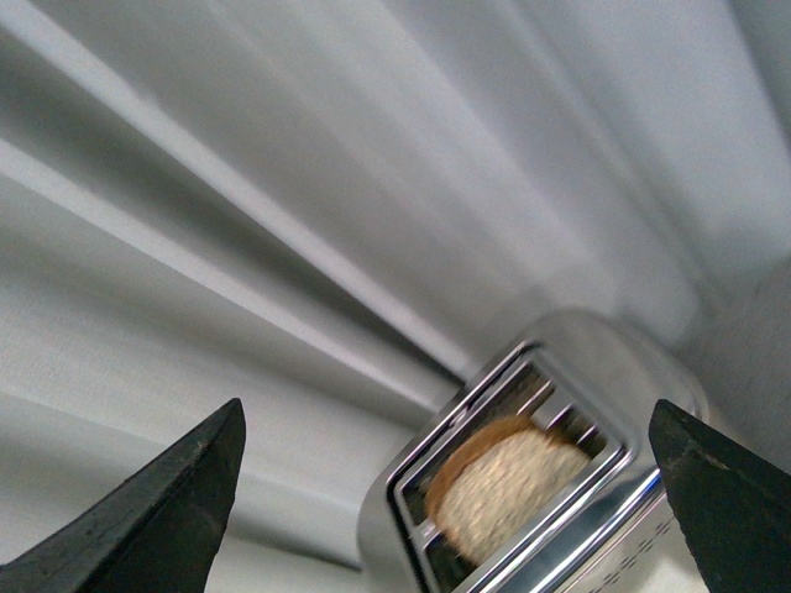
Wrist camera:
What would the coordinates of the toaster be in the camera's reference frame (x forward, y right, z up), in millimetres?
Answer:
[286, 94, -113]
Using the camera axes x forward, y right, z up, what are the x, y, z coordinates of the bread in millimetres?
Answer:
[303, 68, -114]
